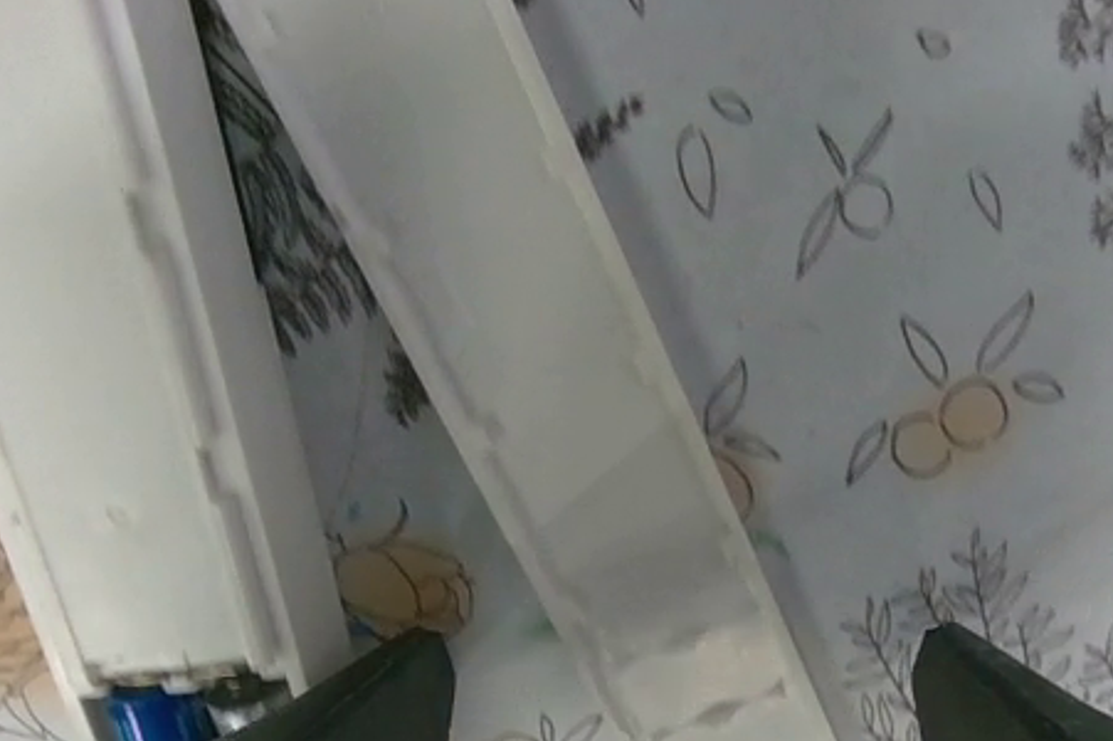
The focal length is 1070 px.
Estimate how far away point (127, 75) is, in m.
0.099
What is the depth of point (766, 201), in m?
0.129
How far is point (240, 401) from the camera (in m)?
0.114
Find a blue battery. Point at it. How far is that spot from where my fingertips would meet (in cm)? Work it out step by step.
Where the fingertips would meet: at (680, 647), depth ≈ 14.9 cm
Blue battery: at (156, 720), depth ≈ 12.7 cm
Forward = object depth − fingertip depth = 12.7 − 14.9 = -2.2 cm
Right of the fingertips ≈ -6.3 cm
Down from the fingertips ≈ 0.6 cm
Straight-line distance = √(forward² + right² + down²) = √((-2.2)² + (-6.3)² + 0.6²) = 6.7 cm
